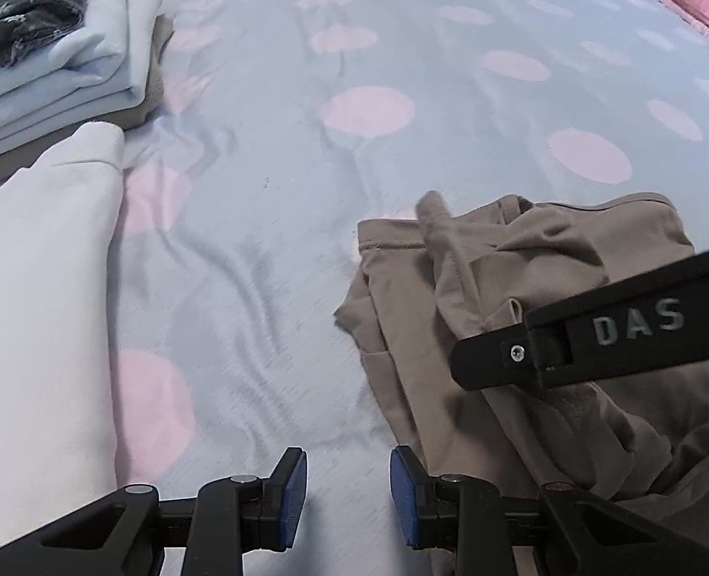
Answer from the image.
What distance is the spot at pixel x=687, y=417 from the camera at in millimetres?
155
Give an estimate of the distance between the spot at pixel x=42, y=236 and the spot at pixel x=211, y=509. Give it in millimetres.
227
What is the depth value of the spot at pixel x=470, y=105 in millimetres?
370
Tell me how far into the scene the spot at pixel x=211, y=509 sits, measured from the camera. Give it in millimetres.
84
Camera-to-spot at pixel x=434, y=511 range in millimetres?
95
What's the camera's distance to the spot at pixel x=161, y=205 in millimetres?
290
